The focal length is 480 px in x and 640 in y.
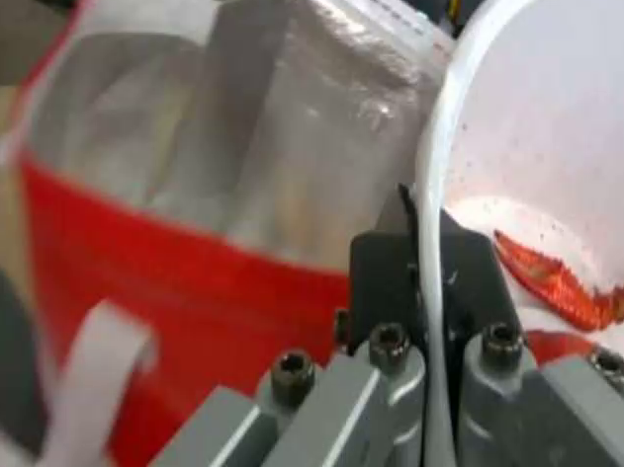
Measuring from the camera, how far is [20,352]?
47.6 cm

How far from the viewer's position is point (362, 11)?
40.8 cm

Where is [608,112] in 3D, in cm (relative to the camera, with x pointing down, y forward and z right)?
(-4.1, 20.1, 13.4)

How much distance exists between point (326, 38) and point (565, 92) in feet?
0.79

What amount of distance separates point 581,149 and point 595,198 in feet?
0.08

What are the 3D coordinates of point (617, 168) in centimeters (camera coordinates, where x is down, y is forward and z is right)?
(-2.4, 21.3, 14.6)

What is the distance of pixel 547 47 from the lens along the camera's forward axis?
0.18 m

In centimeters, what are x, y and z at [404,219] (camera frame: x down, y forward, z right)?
(-0.3, 13.4, 2.7)

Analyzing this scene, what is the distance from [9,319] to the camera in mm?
494

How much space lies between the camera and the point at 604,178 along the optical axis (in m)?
0.22

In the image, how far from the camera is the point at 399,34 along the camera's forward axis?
0.41m

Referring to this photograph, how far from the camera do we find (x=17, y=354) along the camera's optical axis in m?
0.47

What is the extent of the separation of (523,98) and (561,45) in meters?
0.02

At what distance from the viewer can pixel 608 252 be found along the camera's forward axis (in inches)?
9.07

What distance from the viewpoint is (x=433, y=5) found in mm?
1407
